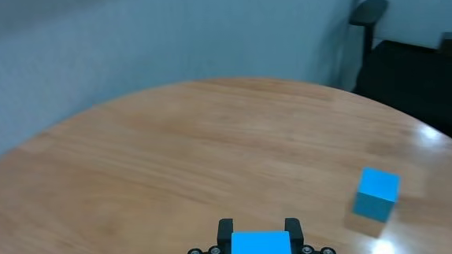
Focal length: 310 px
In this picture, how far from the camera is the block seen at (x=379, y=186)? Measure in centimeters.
about 25.3 cm
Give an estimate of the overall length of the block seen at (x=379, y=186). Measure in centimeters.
about 4.1 cm
